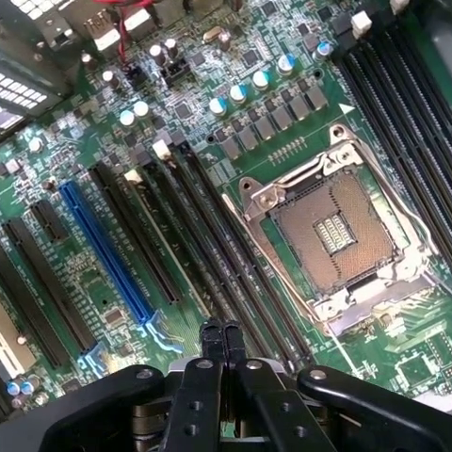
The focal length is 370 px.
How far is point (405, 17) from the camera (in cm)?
18.6
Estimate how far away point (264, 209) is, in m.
0.200
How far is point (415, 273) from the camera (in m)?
0.197
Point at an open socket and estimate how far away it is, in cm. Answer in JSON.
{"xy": [330, 236], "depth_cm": 20.4}
